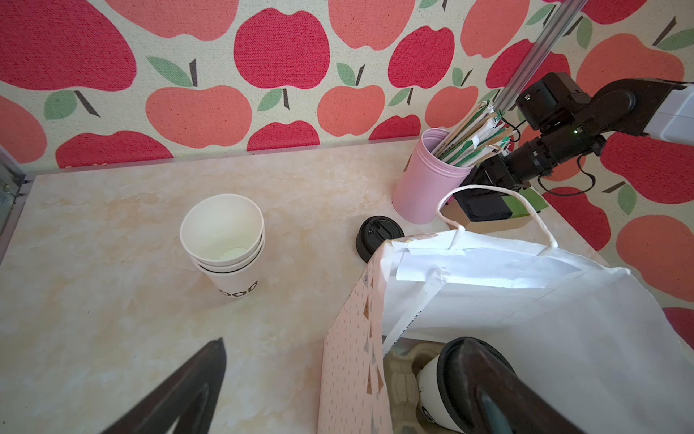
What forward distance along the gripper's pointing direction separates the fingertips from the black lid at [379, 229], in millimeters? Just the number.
326
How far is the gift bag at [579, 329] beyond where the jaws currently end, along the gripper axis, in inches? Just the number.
3.5
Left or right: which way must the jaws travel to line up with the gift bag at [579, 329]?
right
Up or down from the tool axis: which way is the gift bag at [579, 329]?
down
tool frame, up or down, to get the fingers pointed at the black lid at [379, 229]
down
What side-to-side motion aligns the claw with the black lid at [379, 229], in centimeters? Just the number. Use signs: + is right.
+7.5
